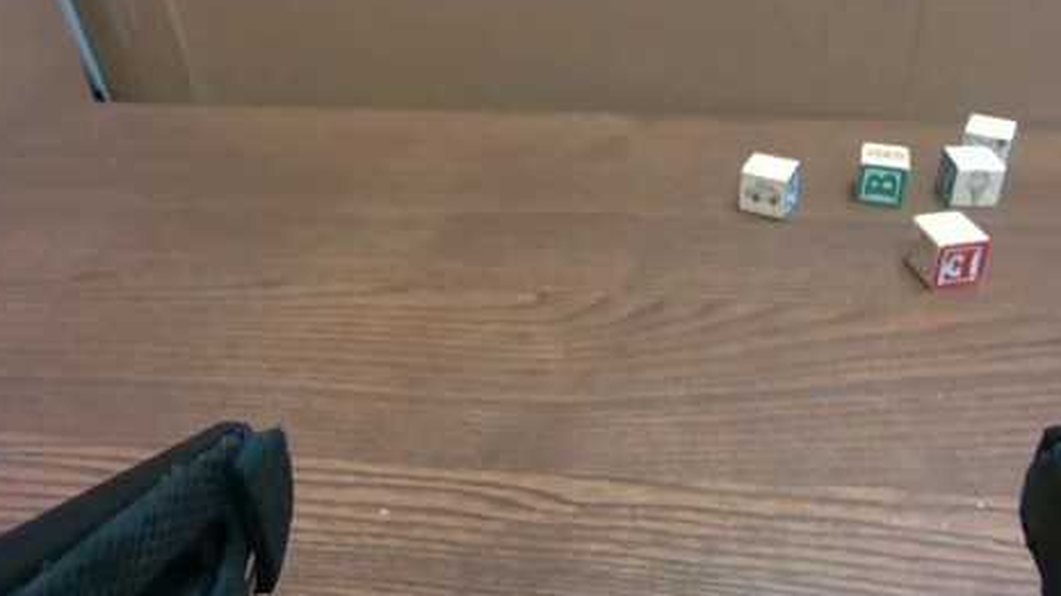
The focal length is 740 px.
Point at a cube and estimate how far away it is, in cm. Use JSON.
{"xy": [950, 245], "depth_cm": 39.5}
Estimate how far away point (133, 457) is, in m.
0.31
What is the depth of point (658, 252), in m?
0.44
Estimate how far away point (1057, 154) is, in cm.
55.3
